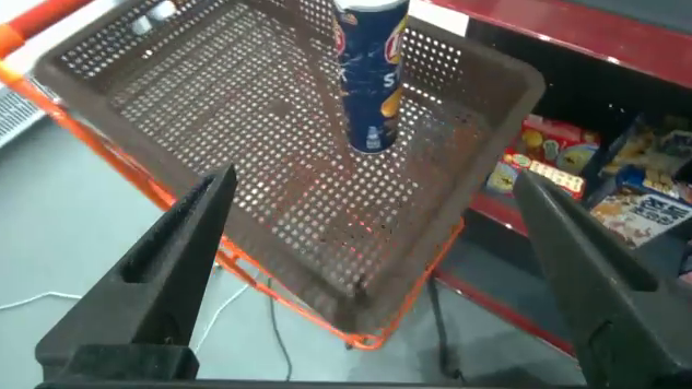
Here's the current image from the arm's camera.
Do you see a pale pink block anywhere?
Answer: Nope.
